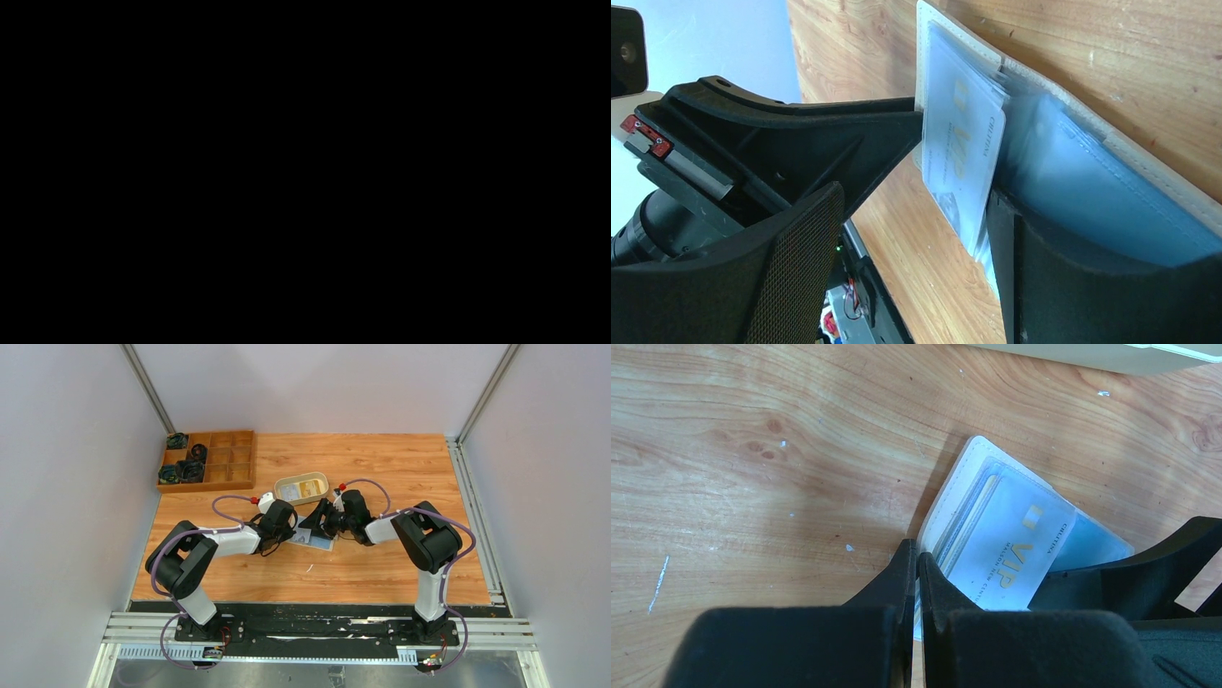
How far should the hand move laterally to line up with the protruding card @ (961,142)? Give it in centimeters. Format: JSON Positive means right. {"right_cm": 1.9}
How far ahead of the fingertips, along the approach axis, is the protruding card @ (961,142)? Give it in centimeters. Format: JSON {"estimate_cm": 1.0}
